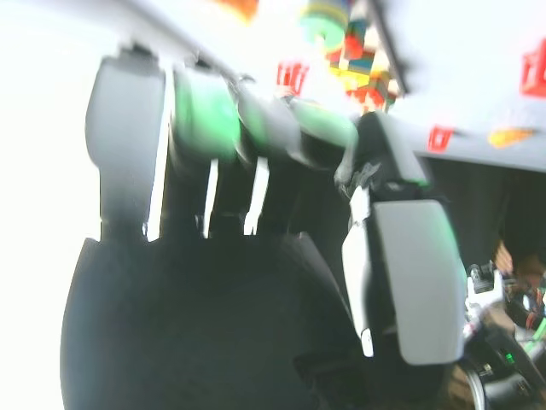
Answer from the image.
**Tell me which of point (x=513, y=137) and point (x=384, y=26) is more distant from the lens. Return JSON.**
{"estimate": "point (x=513, y=137)"}

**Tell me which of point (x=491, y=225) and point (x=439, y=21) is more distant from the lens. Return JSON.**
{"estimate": "point (x=491, y=225)"}

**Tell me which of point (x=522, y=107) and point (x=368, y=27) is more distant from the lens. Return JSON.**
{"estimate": "point (x=522, y=107)"}

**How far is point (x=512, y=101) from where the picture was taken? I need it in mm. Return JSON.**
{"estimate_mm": 339}

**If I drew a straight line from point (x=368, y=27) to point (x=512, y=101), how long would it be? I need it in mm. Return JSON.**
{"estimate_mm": 238}

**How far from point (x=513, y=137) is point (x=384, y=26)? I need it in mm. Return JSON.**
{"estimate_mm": 317}

